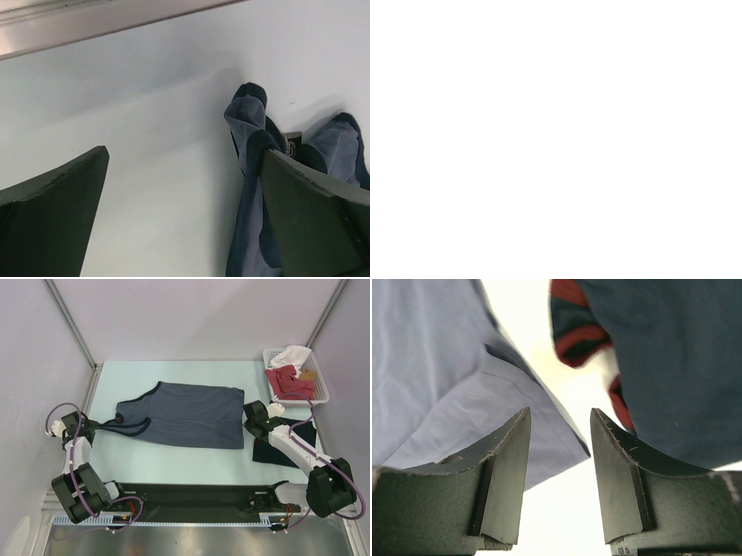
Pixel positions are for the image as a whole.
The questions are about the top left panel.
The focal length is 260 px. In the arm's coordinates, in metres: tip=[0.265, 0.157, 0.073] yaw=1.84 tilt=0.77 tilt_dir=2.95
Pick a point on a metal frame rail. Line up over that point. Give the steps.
Metal frame rail: at (136, 1)
Spot straight below the gripper: (151, 129)
Offset right in the image ≈ -0.008 m
Offset up in the image ≈ 0.095 m
Image right, in the arm's axes = (cos(yaw), sin(yaw)) = (cos(1.84), sin(1.84)) = (-0.266, 0.964)
Image up, in the arm's axes = (-sin(yaw), cos(yaw)) = (-0.964, -0.266)
Move = offset right · image right + offset up · image up = -0.008 · (-0.266, 0.964) + 0.095 · (-0.964, -0.266) = (-0.089, -0.033) m
New position = tip + move = (0.265, 0.157) + (-0.089, -0.033) = (0.176, 0.124) m
Length of the move = √((-0.089)² + (-0.033)²) = 0.095 m
Lined up before moving (within 0.02 m)? 0.095 ≥ 0.02, so no
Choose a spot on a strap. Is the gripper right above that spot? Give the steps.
Strap: at (251, 159)
Spot straight below the gripper: (151, 129)
Offset right in the image ≈ 0.039 m
Offset up in the image ≈ -0.005 m
Image right, in the arm's axes = (cos(yaw), sin(yaw)) = (cos(1.84), sin(1.84)) = (-0.266, 0.964)
Image up, in the arm's axes = (-sin(yaw), cos(yaw)) = (-0.964, -0.266)
Move = offset right · image right + offset up · image up = 0.039 · (-0.266, 0.964) + (-0.005) · (-0.964, -0.266) = (-0.006, 0.039) m
New position = tip + move = (0.265, 0.157) + (-0.006, 0.039) = (0.259, 0.196) m
Length of the move = √((-0.006)² + 0.039²) = 0.039 m
Lined up (within 0.02 m)? 0.039 ≥ 0.02, so no
